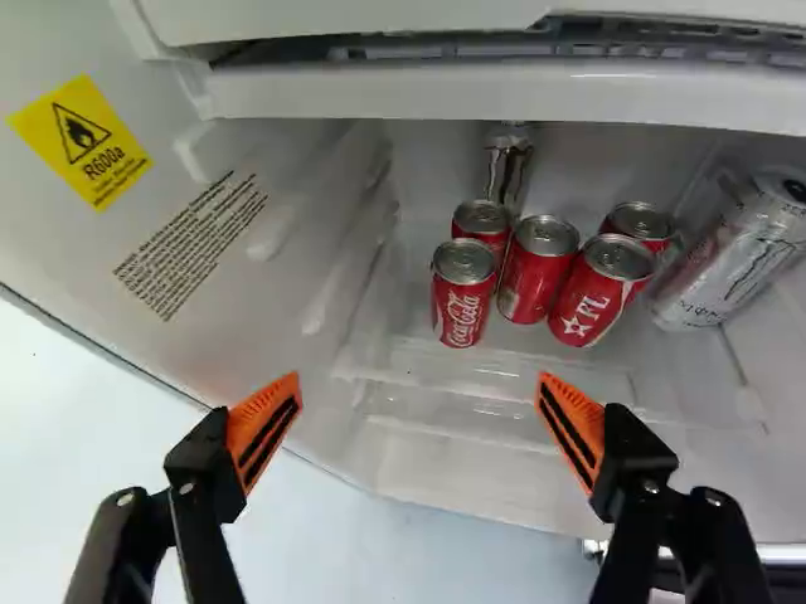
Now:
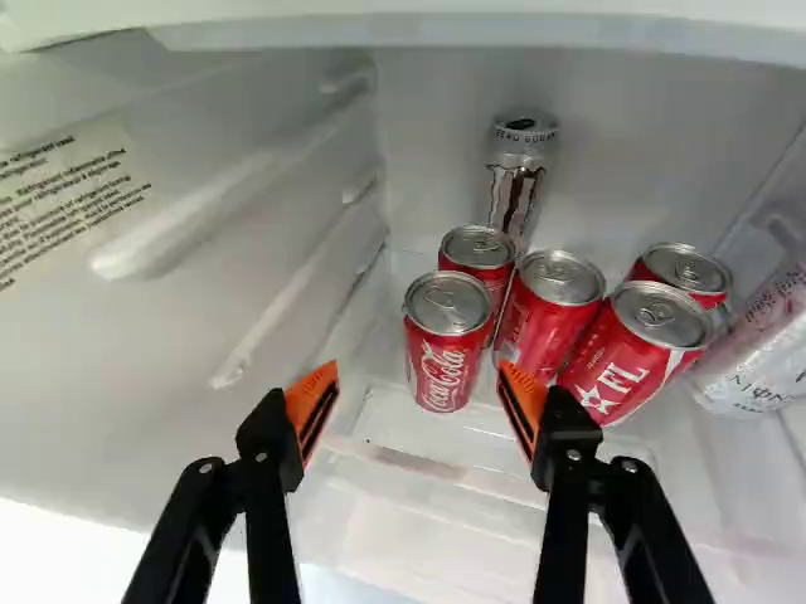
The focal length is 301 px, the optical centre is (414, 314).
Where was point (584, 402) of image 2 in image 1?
[568, 330]
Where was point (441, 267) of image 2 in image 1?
[454, 235]
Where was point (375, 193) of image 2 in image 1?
[388, 175]
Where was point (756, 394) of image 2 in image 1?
[697, 313]
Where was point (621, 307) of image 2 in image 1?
[590, 255]
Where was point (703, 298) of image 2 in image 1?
[651, 243]
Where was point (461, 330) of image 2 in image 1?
[476, 280]
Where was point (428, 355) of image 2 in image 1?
[453, 301]
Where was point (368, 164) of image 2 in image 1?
[381, 149]
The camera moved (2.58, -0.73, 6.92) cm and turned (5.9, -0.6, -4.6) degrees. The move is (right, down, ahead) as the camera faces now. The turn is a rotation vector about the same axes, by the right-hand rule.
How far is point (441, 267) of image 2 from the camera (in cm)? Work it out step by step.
In image 1: (454, 235)
Lens distortion: small
Without the rotation = (454, 235) rotated by (-5.9, 0.6, 4.6) degrees = (461, 271)
Shift in x = 461 - 441 = 20 px
Pixels from centre = 461 - 414 = 47 px
Depth = (focal length × move right - pixels from centre × move ahead) / shift = (301 × 2.58 - 47 × 6.92) / 20 = (776.58 - 325.24) / 20 = 451.34 / 20 = 22.6 cm
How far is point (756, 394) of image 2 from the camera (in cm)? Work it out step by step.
In image 1: (697, 313)
Lens distortion: too large to triangulate
Estimated depth ≈ 20.1 cm
